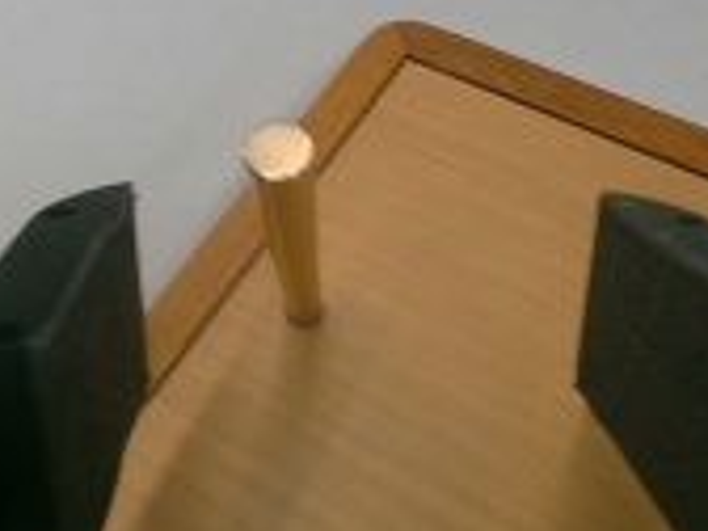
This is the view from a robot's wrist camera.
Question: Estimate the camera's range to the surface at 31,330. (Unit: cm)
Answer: 7.5 centimetres

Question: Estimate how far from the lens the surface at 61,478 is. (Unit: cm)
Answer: 7.6 centimetres

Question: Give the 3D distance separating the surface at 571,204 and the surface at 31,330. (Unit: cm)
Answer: 9.3 centimetres

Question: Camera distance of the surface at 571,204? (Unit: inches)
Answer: 5.7 inches

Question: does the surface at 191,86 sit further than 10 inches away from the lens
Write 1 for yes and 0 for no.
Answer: 0

